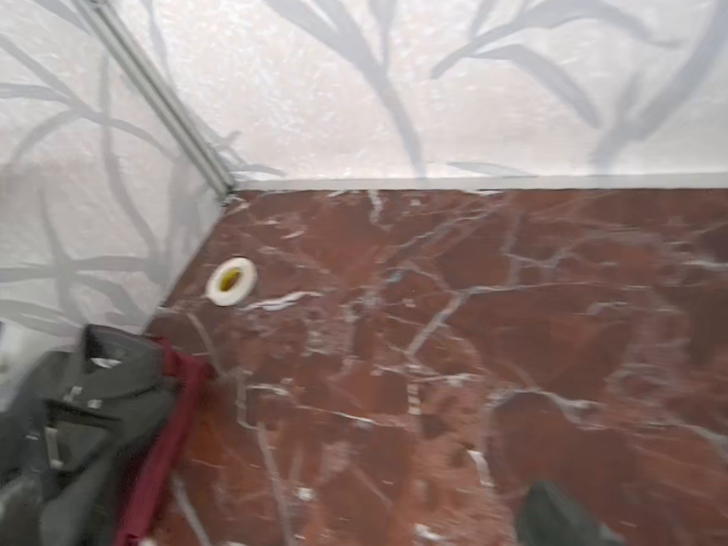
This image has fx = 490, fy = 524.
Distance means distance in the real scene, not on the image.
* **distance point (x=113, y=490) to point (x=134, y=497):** 2.7 centimeters
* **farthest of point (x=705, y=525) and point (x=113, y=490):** point (x=113, y=490)
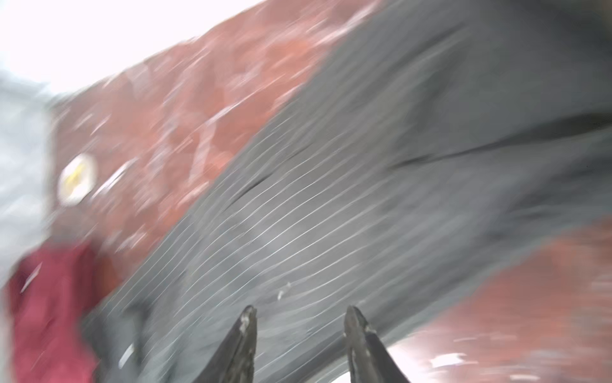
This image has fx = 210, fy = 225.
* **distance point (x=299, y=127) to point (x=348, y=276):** 16.2 centimeters
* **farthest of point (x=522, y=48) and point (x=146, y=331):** point (x=146, y=331)
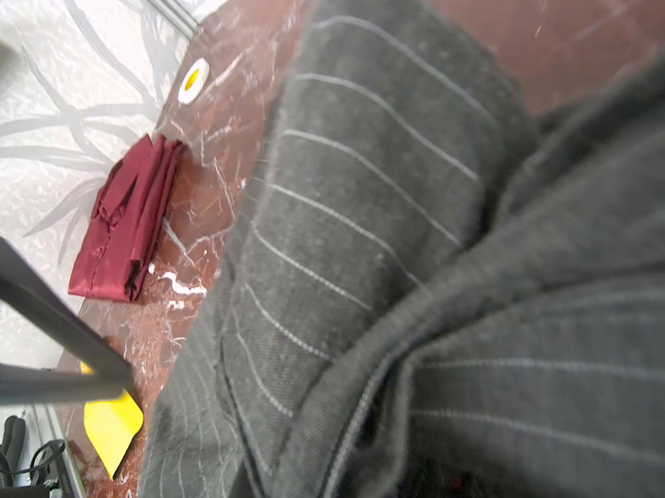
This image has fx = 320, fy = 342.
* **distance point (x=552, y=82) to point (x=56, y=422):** 64.1 centimeters
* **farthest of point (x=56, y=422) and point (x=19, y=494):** point (x=56, y=422)
